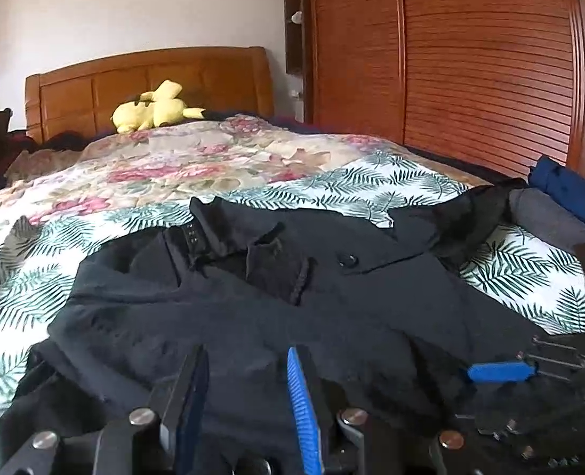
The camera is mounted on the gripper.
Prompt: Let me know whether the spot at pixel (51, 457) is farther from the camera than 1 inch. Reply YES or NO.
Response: YES

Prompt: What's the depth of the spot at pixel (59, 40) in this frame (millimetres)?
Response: Maybe 1260 millimetres.

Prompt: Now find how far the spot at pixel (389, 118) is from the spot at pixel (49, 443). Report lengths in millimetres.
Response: Roughly 1350 millimetres in a straight line.

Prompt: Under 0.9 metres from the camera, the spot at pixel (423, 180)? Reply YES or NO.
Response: YES

